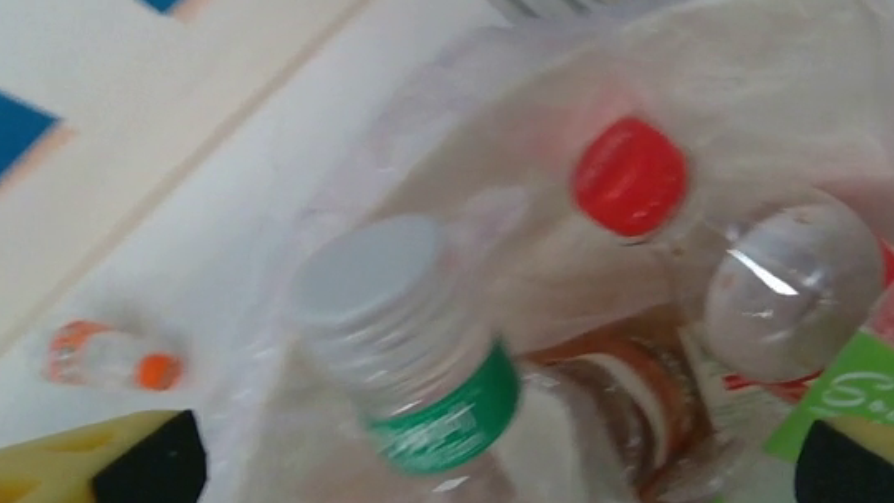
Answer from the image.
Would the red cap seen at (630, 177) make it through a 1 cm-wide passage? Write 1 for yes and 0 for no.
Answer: 0
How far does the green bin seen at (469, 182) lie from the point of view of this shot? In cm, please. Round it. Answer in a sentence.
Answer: I don't see the green bin anywhere in the frame.
